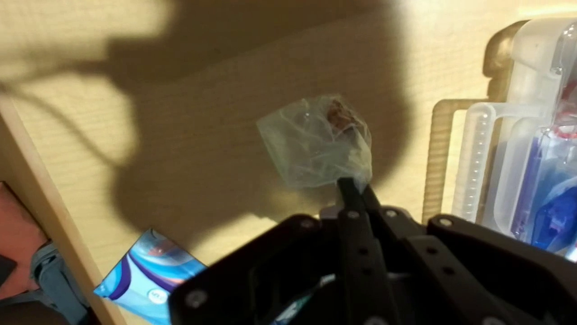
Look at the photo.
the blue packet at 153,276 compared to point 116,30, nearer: point 116,30
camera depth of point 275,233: 115 millimetres
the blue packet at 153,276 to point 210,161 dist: 152 millimetres
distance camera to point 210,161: 314 millimetres
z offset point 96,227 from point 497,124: 67 millimetres
